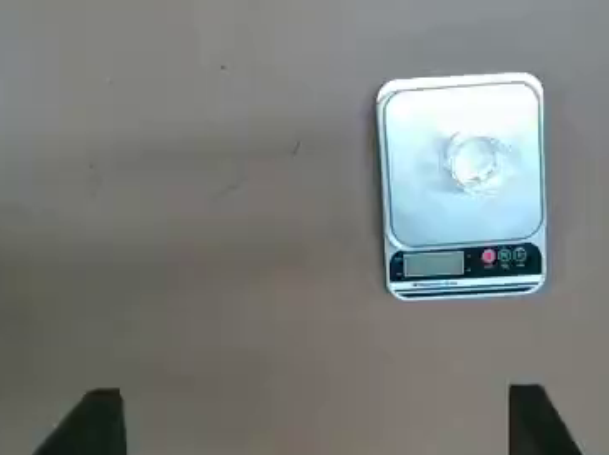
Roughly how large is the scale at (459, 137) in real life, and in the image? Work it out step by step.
Actual size ≈ 20.3 cm
Edges: (458, 76), (470, 298)
Size in pixels = √((470 - 458)² + (298 - 76)²) = 222 px
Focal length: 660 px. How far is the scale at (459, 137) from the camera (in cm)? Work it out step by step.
Distance = focal length × actual size / size in pixels = 660 × 20.3 / 222 = 60.4 cm
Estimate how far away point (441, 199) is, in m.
0.58
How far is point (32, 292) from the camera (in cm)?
62.2
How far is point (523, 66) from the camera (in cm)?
58.8
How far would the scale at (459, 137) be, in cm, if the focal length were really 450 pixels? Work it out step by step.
Distance = focal length × actual size / size in pixels = 450 × 20.3 / 222 = 41.1 cm
